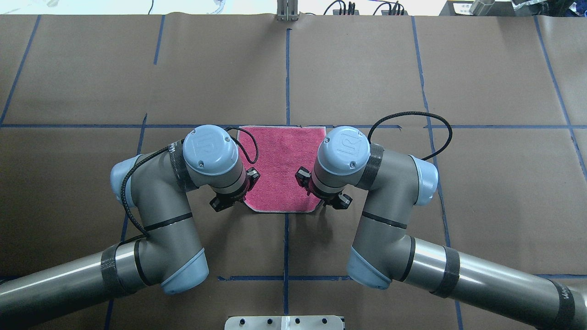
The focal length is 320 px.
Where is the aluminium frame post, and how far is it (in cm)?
(287, 10), 99.1 cm
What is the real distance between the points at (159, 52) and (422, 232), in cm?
90.9
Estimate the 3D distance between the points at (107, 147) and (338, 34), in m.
0.76
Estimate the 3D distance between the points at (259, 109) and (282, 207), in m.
0.29
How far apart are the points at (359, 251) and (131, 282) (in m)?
0.35
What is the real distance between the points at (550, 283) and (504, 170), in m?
0.44
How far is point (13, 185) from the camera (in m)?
0.82
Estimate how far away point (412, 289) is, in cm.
75.0
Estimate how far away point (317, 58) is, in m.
0.98
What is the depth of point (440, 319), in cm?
73.0
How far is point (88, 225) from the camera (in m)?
0.79
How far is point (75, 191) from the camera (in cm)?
82.4
